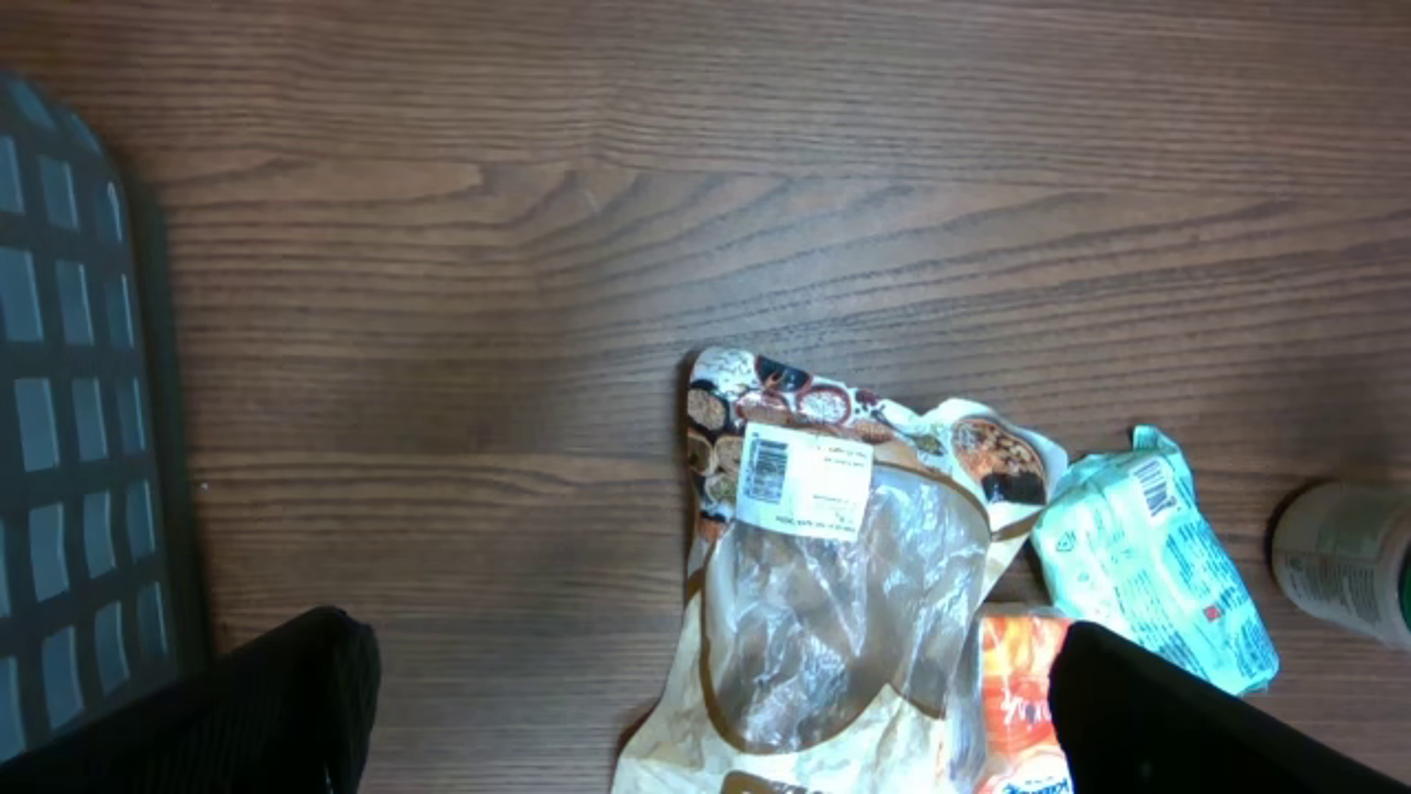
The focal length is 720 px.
1. Could you tell me the width of the white barcode label near (805, 473)?
1.9 in
2. depth from camera for the snack bag near (860, 495)
10.6 in
3. If you measured straight from the white barcode label near (805, 473) to the snack bag near (860, 495) with a ruler, what would you get?
0.9 in
